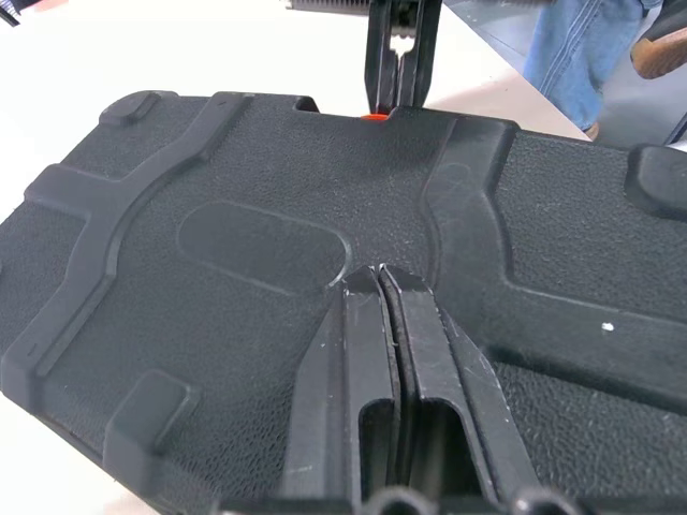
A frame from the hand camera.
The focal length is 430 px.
Operator: distance camera the surface at x=370, y=34
Reply in plain English.
Robot: The distance between the camera and the surface at x=370, y=34 comes out to 16.5 centimeters.
Operator: I'd like the distance from the camera to the surface at x=594, y=261. Reply in plain English.
Robot: From the lens, the surface at x=594, y=261 is about 10.3 centimeters away.
Operator: How far into the scene is the surface at x=84, y=243, counting from the camera? Reply in plain English.
Robot: The depth of the surface at x=84, y=243 is 14.4 centimeters.
Operator: Depth of the surface at x=652, y=396 from the viewer? Reply in plain English.
Robot: The depth of the surface at x=652, y=396 is 8.4 centimeters.
Operator: Give the depth of the surface at x=254, y=197 relative to the camera. Reply in plain English.
Robot: The photo places the surface at x=254, y=197 at a depth of 13.6 centimeters.
Operator: When you look at this picture and think about how far things are from the camera, which would you say is nearer, the surface at x=203, y=467 or the surface at x=593, y=32? Reply in plain English.
Robot: Depth-wise, of the surface at x=203, y=467 and the surface at x=593, y=32, the nearer is the surface at x=203, y=467.
